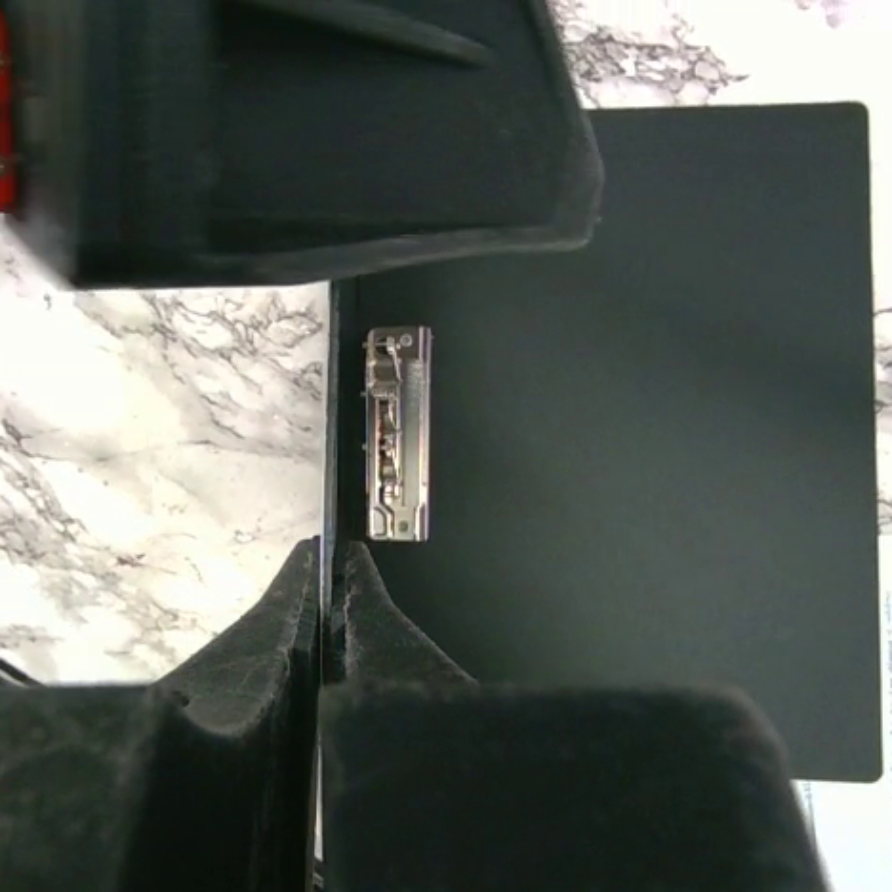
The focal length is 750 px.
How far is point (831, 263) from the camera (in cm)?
33.6
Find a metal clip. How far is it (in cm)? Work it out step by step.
Position in the image: (397, 351)
Edges: (397, 328), (397, 540)
Span in the image = 540 - 328 = 212 px
Real span ≈ 9.5 cm
Depth = focal length * real span / span in the image = 750 * 9.5 / 212 = 33.6 cm
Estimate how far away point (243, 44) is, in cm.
7.1
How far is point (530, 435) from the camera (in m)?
0.343
